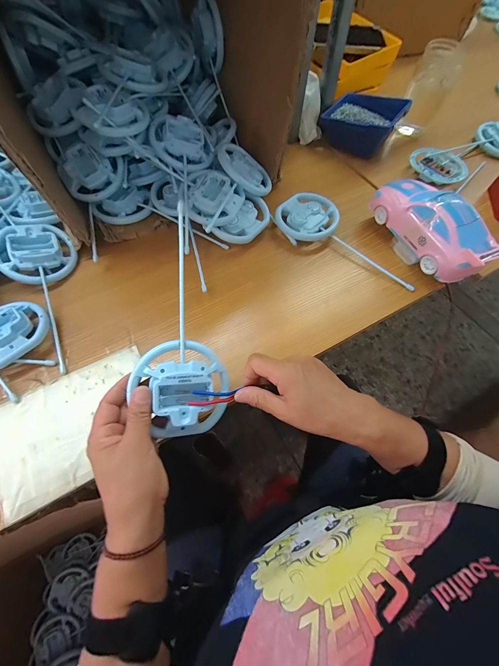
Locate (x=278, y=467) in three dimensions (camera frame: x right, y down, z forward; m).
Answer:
(0.104, 0.485, 1.018)

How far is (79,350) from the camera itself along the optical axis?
389 millimetres

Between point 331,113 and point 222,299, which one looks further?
point 331,113

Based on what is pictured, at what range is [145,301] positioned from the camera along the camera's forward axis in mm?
429

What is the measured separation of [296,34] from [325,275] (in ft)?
1.000

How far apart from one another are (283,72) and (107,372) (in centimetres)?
48.1

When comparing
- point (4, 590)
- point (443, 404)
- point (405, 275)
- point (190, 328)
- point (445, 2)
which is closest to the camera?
point (190, 328)

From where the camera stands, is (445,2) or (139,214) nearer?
(139,214)

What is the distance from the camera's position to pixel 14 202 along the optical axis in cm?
46.1

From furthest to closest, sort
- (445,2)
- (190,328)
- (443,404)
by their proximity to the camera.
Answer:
(443,404) > (445,2) > (190,328)

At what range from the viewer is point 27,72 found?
0.457 m

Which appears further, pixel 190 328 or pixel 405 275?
pixel 405 275

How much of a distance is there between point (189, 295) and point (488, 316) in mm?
1346

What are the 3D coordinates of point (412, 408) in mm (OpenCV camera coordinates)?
(625, 290, 1079)

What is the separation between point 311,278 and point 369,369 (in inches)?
32.75

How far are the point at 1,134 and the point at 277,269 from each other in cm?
35.7

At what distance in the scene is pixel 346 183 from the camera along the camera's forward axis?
0.535m

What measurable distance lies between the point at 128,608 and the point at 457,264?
502 millimetres

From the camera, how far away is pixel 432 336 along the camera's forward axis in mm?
1175

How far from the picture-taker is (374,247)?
0.479 meters

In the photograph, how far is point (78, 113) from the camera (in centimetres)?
39.7

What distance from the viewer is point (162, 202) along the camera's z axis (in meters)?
0.478

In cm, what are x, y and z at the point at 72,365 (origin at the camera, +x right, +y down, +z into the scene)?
(-23.8, 4.3, 37.8)
